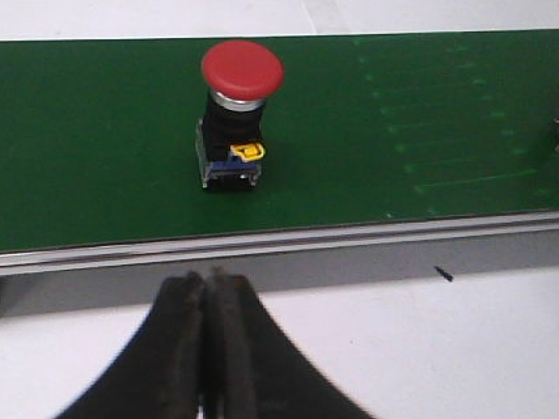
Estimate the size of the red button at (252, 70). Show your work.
True size: about 3.8 cm
Opposite edges: (202, 70), (283, 70)
Apparent size = 283 - 202 = 81 px
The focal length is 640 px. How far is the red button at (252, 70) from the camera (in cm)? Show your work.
Depth = focal length * true size / apparent size = 640 * 3.8 / 81 = 30.0 cm
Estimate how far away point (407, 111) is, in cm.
39.7
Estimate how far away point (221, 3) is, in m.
0.551
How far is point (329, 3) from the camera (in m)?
0.568
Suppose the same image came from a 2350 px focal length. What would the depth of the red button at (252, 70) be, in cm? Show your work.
Depth = focal length * true size / apparent size = 2350 * 3.8 / 81 = 110.2 cm
